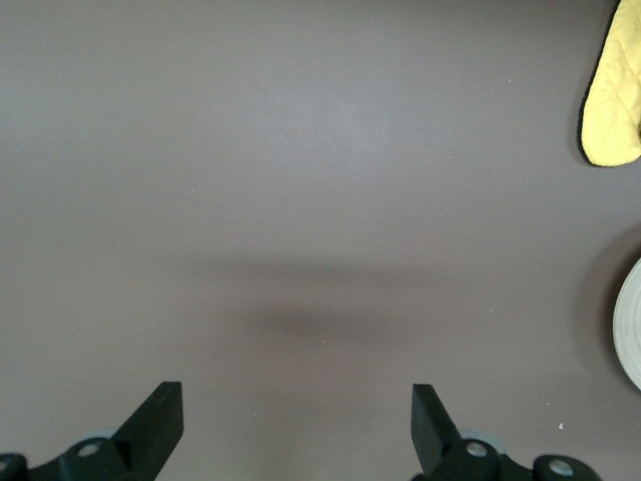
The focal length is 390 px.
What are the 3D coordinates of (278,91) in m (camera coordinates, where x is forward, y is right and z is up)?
(0.533, -0.062, 0.211)

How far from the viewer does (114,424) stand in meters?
0.62

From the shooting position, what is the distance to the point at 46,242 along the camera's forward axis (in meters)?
0.58

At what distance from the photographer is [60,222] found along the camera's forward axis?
1.873ft

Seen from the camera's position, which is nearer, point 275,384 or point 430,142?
point 430,142

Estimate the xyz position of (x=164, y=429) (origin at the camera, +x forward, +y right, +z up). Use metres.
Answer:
(0.134, -0.055, -0.064)

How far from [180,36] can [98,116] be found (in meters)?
0.16

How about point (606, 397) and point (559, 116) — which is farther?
point (606, 397)

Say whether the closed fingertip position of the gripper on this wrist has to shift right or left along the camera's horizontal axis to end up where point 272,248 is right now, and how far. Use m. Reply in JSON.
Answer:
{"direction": "left", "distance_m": 0.063}

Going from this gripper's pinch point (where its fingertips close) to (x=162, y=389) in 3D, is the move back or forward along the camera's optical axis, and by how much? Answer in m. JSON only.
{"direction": "back", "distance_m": 0.023}

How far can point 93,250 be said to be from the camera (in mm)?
576

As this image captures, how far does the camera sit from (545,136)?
534 mm

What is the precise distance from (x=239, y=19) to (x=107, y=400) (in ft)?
1.99

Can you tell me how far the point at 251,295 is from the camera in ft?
1.90

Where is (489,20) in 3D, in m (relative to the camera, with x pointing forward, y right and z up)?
(0.512, 0.221, 0.299)

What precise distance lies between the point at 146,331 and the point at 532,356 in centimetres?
59.0

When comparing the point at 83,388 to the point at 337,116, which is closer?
the point at 337,116

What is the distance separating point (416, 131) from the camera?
537mm

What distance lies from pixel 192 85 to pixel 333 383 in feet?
1.58

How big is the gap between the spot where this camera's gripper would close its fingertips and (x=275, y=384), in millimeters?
467

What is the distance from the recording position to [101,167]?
1.826ft

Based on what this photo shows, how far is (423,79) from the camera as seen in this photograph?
52.6cm

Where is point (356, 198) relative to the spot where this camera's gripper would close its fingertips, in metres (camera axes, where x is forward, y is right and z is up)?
(0.388, 0.056, 0.127)

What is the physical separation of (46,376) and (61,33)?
51.2 cm
